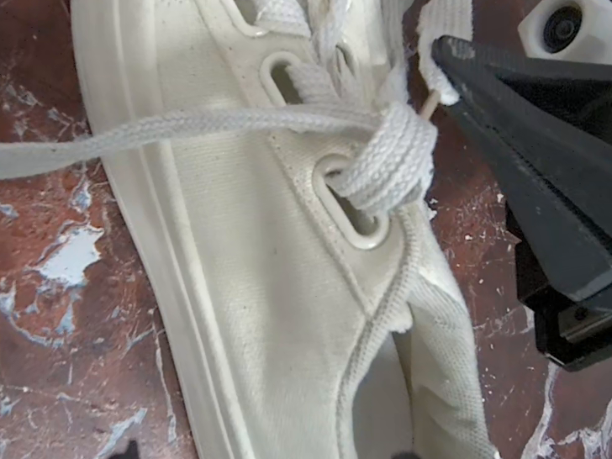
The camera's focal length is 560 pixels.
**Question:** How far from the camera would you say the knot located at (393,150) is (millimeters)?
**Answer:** Approximately 136 mm.

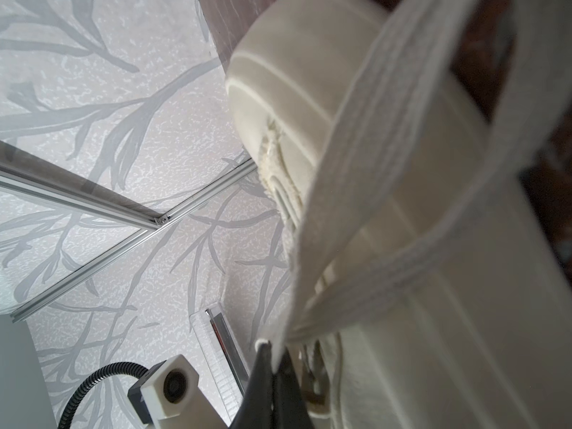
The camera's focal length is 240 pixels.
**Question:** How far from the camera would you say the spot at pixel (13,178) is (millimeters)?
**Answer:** Approximately 350 mm.

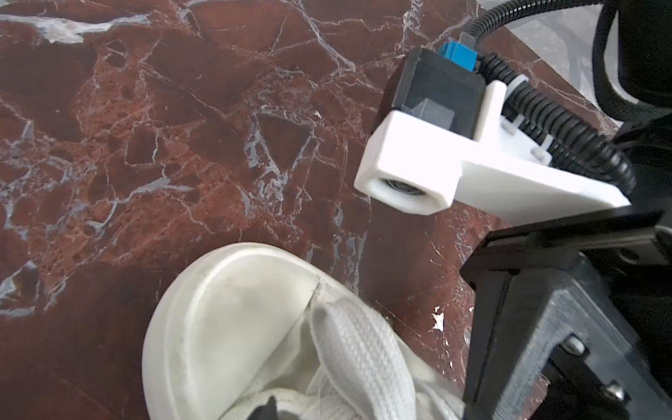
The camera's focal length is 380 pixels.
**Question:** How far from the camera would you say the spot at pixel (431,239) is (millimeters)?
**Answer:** Approximately 278 mm.

